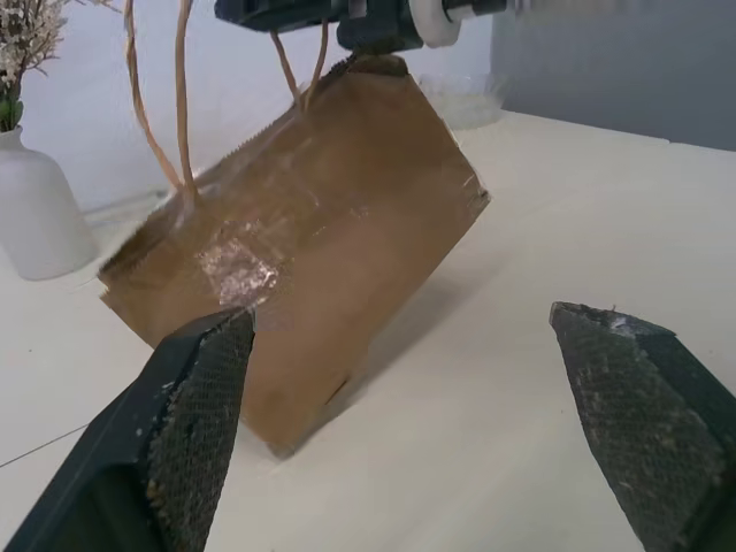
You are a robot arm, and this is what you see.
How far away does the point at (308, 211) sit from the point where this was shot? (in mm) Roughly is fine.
240
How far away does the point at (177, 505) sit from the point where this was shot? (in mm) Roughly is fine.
64
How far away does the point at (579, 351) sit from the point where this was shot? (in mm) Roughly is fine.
91
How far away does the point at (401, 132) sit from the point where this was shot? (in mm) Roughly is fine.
253
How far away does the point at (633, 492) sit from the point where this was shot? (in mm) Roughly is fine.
74
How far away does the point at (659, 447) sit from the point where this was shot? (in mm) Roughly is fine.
67
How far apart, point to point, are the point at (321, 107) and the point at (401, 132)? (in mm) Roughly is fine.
47
